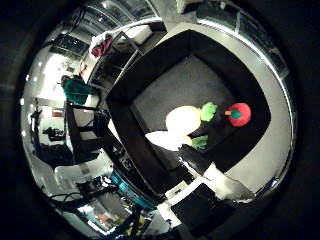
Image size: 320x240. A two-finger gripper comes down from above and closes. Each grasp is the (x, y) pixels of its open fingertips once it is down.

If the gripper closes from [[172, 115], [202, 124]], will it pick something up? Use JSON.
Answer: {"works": false, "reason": "finger_hits_object"}

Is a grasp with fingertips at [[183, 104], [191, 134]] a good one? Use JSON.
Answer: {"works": true}

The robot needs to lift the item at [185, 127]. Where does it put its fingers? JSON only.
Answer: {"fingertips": [[187, 102], [197, 133]]}

